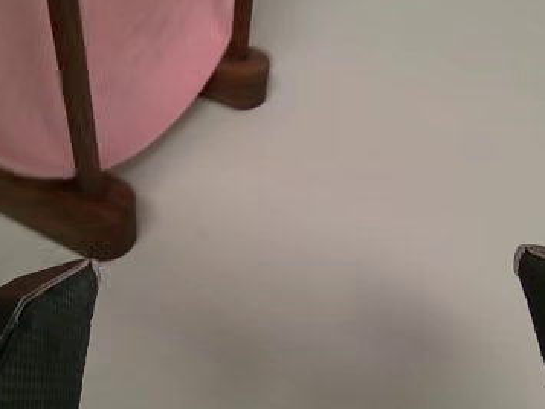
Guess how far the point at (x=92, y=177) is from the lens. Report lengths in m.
It's about 0.188 metres away.
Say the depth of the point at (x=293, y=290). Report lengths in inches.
It's about 7.5 inches away.
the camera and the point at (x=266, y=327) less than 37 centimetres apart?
yes
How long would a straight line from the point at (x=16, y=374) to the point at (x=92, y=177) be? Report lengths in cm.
It comes to 12.7 centimetres.
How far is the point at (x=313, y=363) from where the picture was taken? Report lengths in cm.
It's roughly 17.0 centimetres from the lens.
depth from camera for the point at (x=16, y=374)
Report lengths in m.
I'd estimate 0.068 metres.
